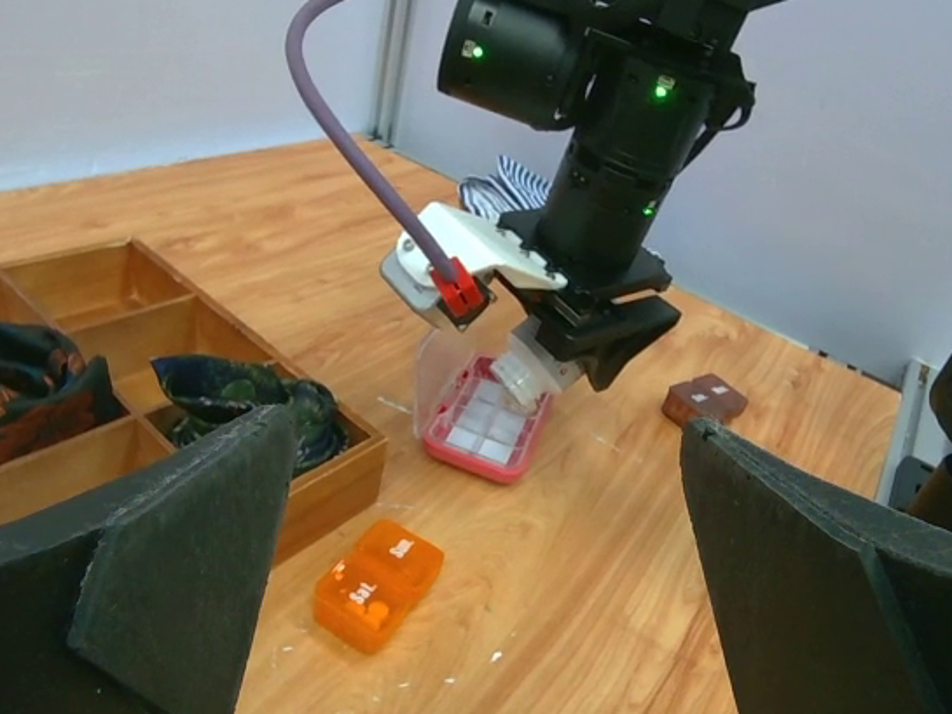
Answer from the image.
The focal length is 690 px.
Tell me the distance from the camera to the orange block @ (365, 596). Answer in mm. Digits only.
310
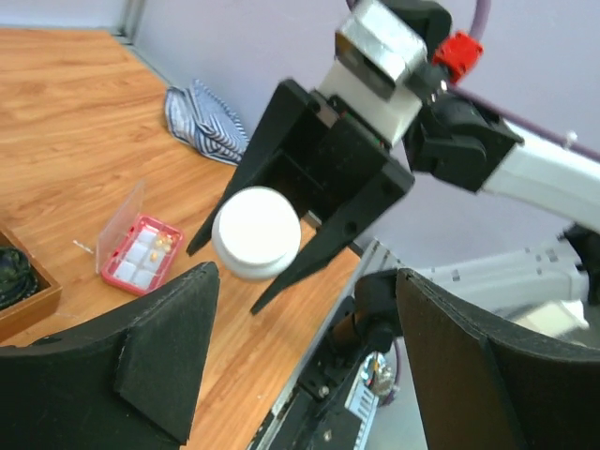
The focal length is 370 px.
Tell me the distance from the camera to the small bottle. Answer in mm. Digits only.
182
